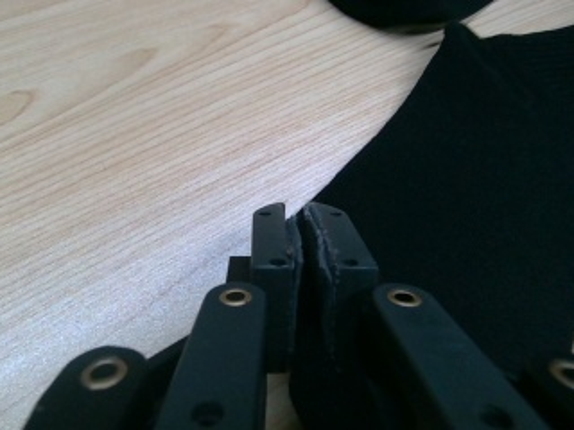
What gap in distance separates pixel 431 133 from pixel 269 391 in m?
0.103

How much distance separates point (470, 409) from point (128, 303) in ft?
0.281

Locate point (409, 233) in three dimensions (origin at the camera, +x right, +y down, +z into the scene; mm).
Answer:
(32, 5, 105)

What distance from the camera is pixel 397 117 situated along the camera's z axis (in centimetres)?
15.0

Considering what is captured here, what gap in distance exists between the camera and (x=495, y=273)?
0.333ft

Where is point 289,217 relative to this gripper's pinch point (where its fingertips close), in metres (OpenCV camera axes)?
(-0.001, -0.007, -0.010)

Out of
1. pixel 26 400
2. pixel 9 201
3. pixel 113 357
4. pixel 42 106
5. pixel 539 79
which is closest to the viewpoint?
pixel 113 357

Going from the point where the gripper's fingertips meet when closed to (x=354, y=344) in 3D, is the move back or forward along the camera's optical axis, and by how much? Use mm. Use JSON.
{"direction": "back", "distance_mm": 32}

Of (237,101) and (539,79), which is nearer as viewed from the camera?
(237,101)

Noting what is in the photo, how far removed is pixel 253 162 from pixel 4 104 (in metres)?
0.094

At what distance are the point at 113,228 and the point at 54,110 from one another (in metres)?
0.057

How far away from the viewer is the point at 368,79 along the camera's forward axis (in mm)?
165

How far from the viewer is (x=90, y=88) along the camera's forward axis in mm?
144

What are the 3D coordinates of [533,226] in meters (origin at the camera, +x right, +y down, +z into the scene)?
(0.069, 0.003, 0.114)

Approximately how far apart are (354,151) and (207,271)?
0.226 feet

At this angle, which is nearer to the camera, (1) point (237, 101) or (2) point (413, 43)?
(1) point (237, 101)

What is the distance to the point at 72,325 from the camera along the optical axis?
9.9 cm

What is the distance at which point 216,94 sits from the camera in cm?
15.0

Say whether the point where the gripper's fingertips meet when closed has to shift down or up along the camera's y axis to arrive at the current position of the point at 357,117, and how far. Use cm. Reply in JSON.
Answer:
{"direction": "up", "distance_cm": 4.5}

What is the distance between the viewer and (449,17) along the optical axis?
18.8 cm

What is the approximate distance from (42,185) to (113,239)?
3.2cm

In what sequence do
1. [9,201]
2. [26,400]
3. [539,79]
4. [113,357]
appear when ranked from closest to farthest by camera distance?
[113,357]
[26,400]
[9,201]
[539,79]

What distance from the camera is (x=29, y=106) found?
0.136 m

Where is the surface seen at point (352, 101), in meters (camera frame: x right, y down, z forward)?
(0.026, -0.045, 0.157)

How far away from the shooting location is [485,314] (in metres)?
0.096

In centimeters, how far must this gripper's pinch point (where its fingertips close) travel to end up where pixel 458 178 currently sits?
5.6
